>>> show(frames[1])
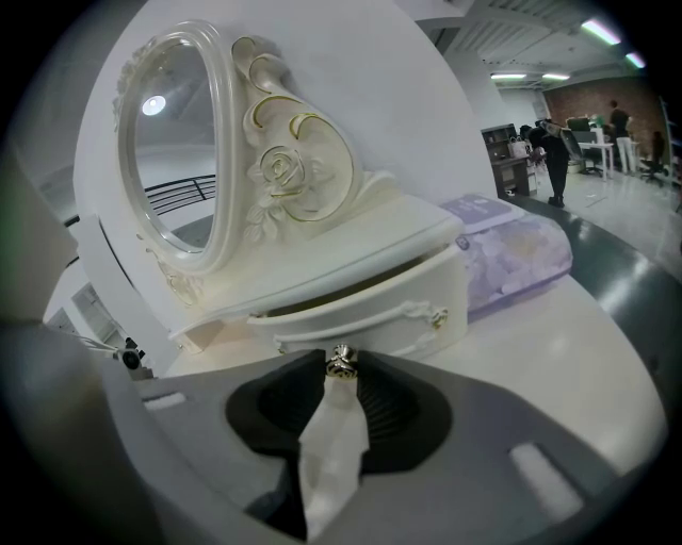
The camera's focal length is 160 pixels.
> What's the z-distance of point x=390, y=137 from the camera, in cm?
16.4 centimeters.
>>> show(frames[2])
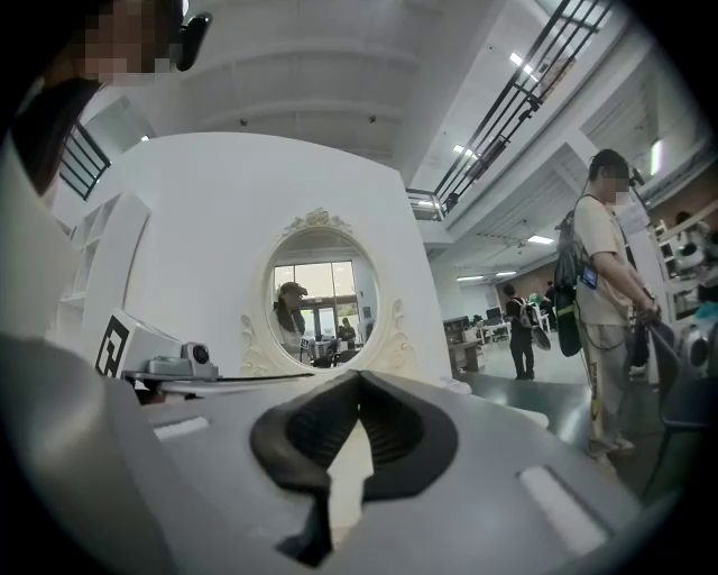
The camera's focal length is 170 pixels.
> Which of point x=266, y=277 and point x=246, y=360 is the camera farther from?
Point x=266, y=277.
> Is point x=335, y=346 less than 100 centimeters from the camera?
Yes.
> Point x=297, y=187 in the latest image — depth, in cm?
76.4 centimeters.
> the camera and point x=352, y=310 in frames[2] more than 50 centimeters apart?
Yes.
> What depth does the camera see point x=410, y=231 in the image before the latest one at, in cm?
8.5 centimeters.
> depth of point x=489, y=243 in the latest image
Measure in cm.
314.2 centimeters.
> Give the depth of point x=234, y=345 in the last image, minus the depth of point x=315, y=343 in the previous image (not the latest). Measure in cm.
40.2 centimeters.
